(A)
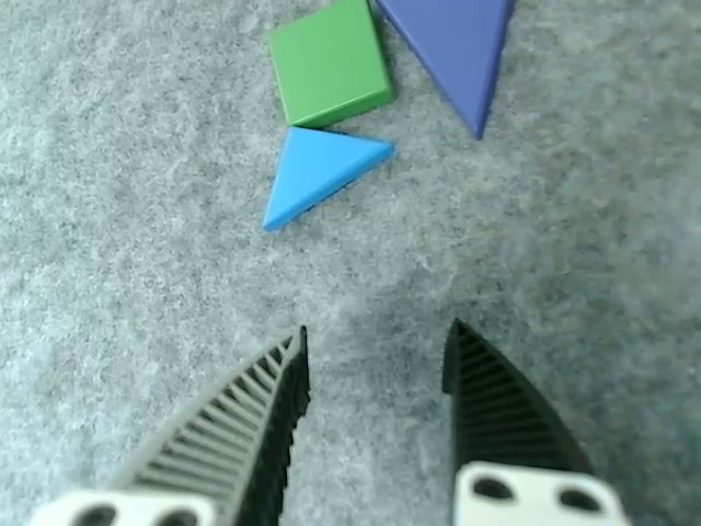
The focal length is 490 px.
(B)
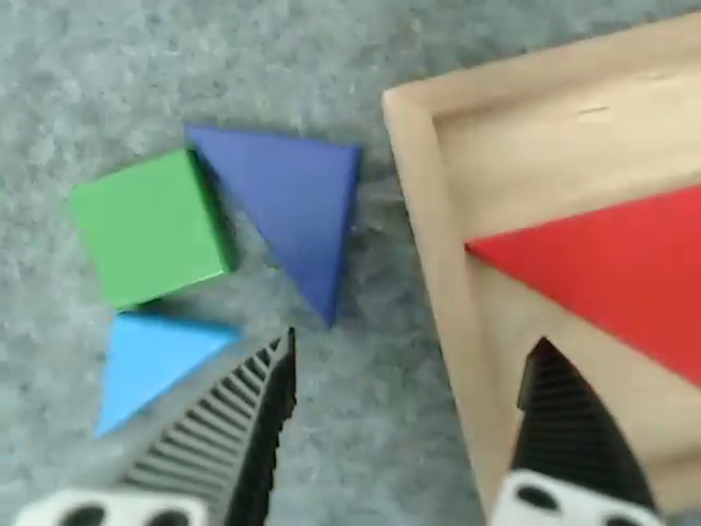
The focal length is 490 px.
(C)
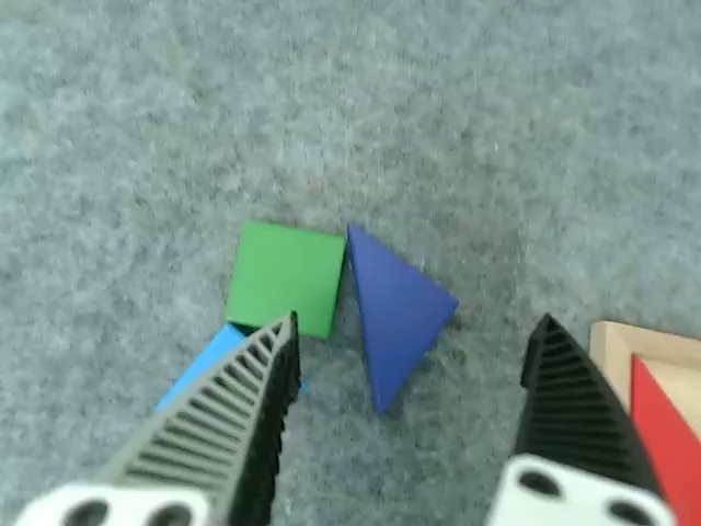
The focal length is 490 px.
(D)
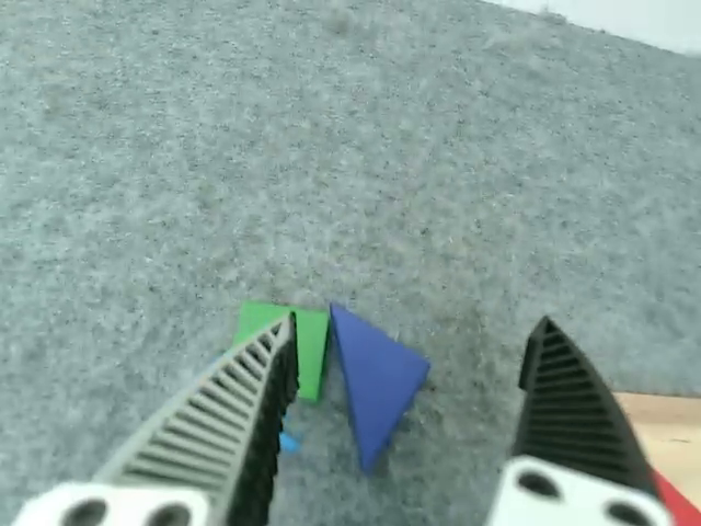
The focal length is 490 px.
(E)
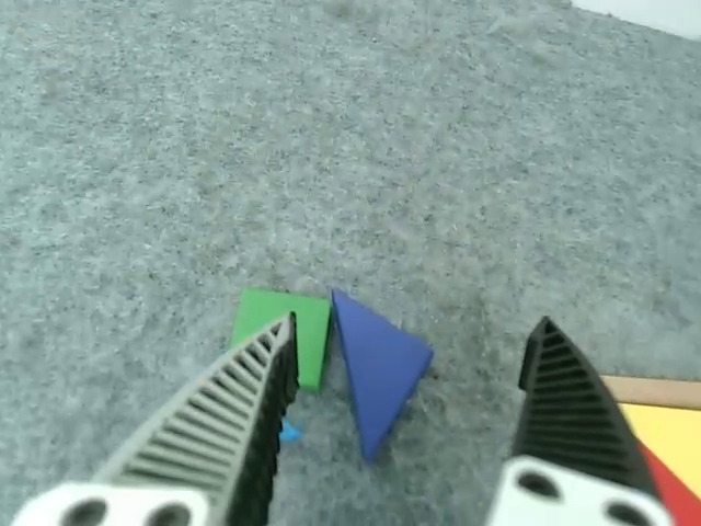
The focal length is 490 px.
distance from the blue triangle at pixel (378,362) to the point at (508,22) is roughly 28 centimetres
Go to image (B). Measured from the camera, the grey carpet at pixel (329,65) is 14 centimetres away.
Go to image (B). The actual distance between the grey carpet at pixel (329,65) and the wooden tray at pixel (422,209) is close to 5 centimetres.
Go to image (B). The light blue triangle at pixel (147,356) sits 13 centimetres from the camera.
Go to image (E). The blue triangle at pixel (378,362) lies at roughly 19 centimetres from the camera.
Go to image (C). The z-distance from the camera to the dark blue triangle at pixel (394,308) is 17 centimetres.
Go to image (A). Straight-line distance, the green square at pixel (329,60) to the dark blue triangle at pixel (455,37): 4 centimetres.
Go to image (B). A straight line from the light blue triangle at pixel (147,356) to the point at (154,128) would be 6 centimetres long.
